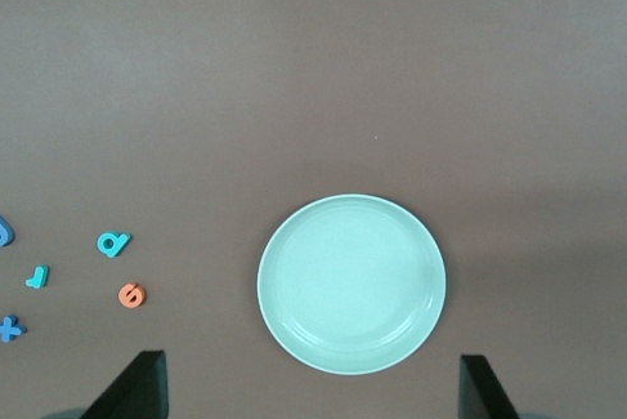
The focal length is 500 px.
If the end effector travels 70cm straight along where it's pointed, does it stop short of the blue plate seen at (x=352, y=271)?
No.
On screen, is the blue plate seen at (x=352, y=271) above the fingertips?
Yes.
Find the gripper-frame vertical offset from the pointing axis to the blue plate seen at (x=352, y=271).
7.9cm down.
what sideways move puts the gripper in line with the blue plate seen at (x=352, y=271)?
1.6cm right.
